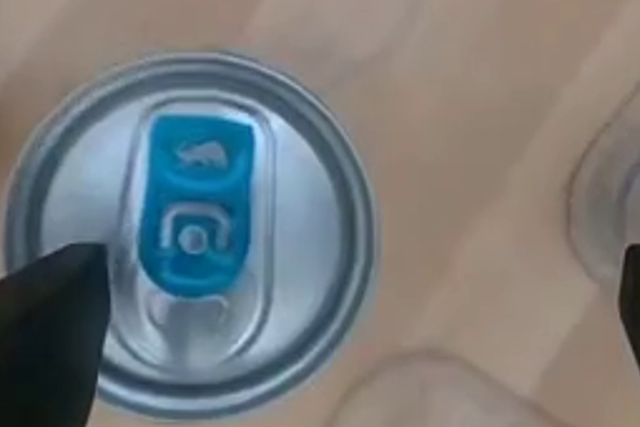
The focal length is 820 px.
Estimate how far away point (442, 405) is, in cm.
25.8
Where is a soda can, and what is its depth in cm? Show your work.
Pixel: (189, 167)
Edge pixels: (91, 83), (305, 377)
Span in the image = √((305 − 91)² + (377 − 83)²) = 364 px
True span ≈ 5.0 cm
Distance from the camera = focal length × true span / span in the image = 820 × 5.0 / 364 = 11.3 cm
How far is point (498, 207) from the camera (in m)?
0.26
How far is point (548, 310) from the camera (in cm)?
26.2
